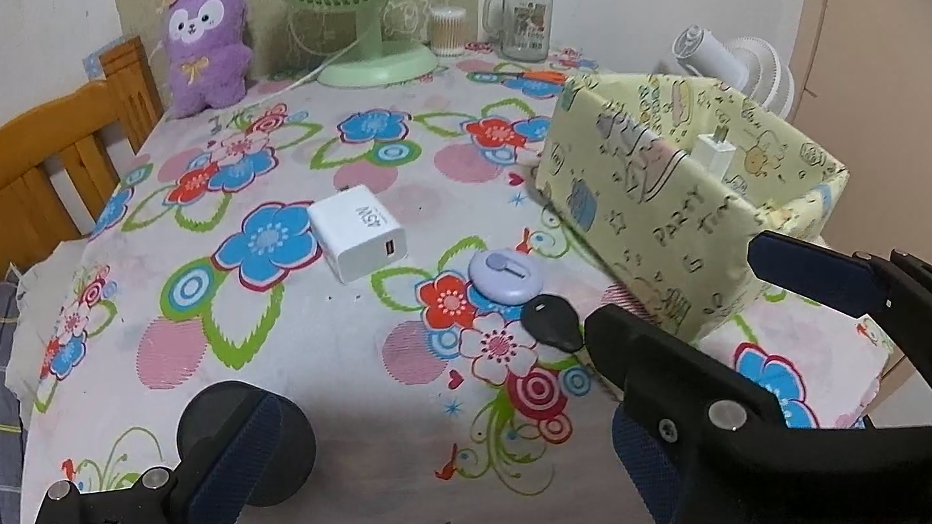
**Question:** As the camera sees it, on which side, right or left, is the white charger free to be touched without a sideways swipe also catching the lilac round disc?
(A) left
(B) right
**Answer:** (A) left

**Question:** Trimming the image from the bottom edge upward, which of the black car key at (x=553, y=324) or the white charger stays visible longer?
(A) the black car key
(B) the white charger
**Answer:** (B) the white charger

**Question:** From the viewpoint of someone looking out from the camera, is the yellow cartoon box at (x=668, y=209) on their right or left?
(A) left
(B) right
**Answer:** (B) right

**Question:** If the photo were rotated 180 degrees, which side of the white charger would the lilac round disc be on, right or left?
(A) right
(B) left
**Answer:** (B) left

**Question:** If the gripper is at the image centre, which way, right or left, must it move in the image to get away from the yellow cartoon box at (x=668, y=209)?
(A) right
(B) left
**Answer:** (B) left

